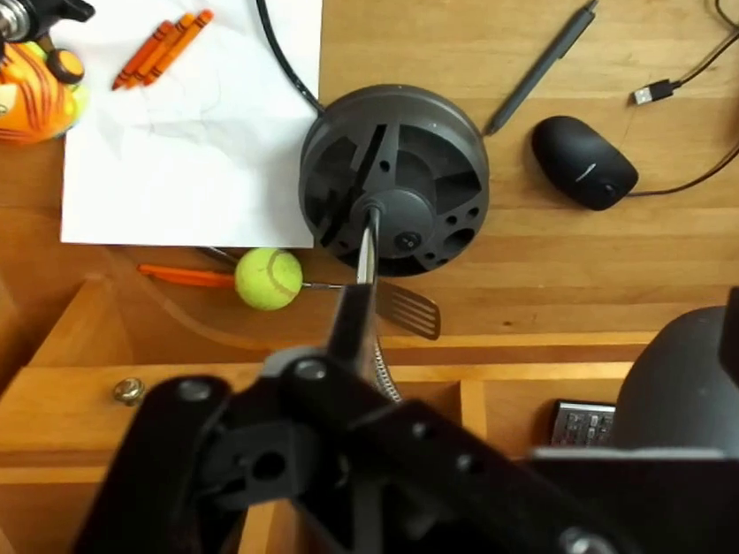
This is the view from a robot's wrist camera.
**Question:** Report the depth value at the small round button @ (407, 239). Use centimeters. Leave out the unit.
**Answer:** 53.2

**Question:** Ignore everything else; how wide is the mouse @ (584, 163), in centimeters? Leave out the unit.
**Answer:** 5.9

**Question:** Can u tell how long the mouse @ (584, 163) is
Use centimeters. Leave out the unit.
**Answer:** 10.3

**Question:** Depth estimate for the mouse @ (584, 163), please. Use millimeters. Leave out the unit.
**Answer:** 565

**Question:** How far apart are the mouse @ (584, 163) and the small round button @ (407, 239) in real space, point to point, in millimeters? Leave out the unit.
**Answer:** 171

